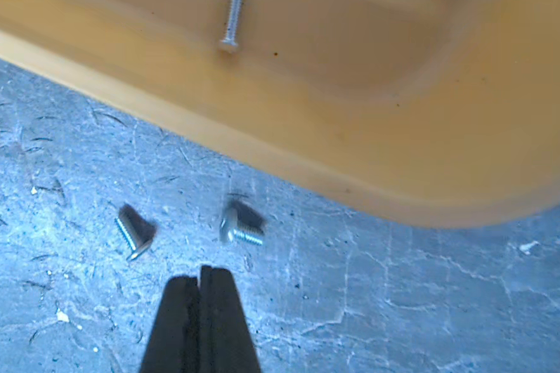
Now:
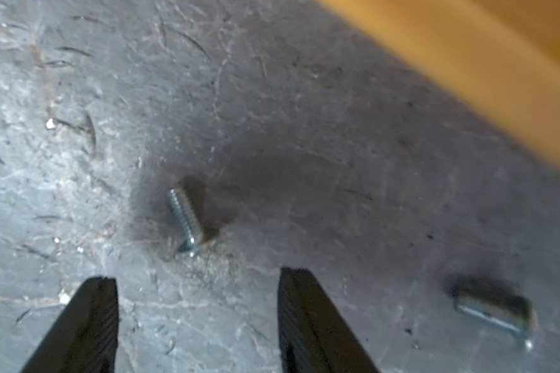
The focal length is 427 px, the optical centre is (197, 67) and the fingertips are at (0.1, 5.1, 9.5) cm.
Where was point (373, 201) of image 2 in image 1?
[249, 197]
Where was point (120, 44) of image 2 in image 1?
[69, 129]
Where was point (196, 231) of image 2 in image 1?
[139, 244]
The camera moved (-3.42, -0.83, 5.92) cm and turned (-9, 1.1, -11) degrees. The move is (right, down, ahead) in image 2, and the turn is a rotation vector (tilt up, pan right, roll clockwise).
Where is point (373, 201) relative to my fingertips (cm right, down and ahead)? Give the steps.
In image 1: (249, 197)
Lens distortion: small
Without the rotation = (249, 197) rotated by (9, -1.1, 11) degrees = (221, 133)
Parallax in x = 221 − 373 = -152 px
Pixels from centre = 221 − 197 = 24 px
Depth = (focal length × move right − pixels from centre × move ahead) / parallax = (427 × (-3.42) − 24 × 5.92) / (-152) = (-1460.34 − 142.08) / (-152) = -1602.42 / (-152) = 10.5 cm
Right of the camera ≈ 4.3 cm
Down from the camera ≈ 3.1 cm
From the fingertips = (right, down, depth) − fingertips = (4.3, 3.1, 10.5) − (0.1, 5.1, 9.5) = (4.2, -2.0, 1.0) cm
Would closing now pinch that exact spot? no
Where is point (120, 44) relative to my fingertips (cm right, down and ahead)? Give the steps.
In image 1: (69, 129)
Lens distortion: small
Without the rotation = (69, 129) rotated by (9, -1.1, 11) degrees = (58, 36)
Parallax in x = 58 − 120 = -62 px
Pixels from centre = 58 − 197 = -139 px
Depth = (focal length × move right − pixels from centre × move ahead) / parallax = (427 × (-3.42) − (-139) × 5.92) / (-62) = (-1460.34 − (-822.88)) / (-62) = -637.46 / (-62) = 10.3 cm
Right of the camera = (x − centre x) × depth / focal length = (120 − 197) × 10.3 / 427 = -1.9 cm
Down from the camera = (y − centre y) × depth / focal length = (44 − 67) × 10.3 / 427 = -0.6 cm
From the fingertips = (right, down, depth) − fingertips = (-1.9, -0.6, 10.3) − (0.1, 5.1, 9.5) = (-2.0, -5.7, 0.8) cm
Would closing now pinch that exact spot? no
